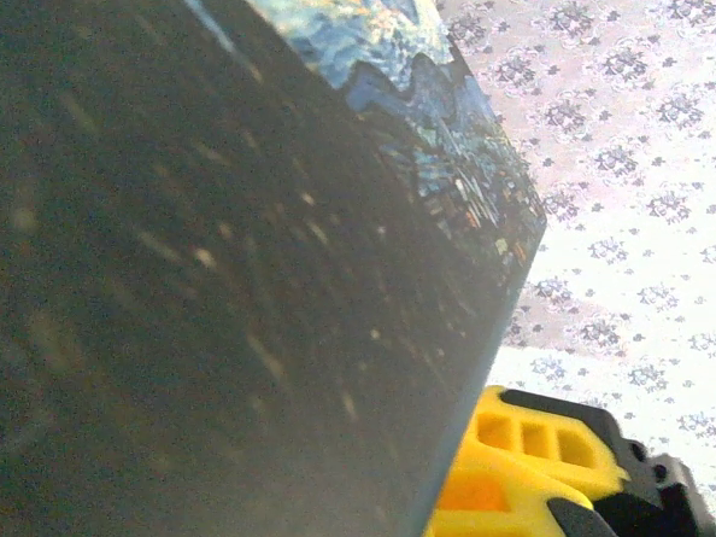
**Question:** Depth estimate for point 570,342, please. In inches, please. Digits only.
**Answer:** 26.0

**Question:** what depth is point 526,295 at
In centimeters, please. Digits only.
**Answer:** 66.9

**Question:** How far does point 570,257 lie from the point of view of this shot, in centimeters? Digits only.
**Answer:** 63.8

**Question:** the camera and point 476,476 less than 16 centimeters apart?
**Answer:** yes

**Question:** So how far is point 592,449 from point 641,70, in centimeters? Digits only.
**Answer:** 59.6

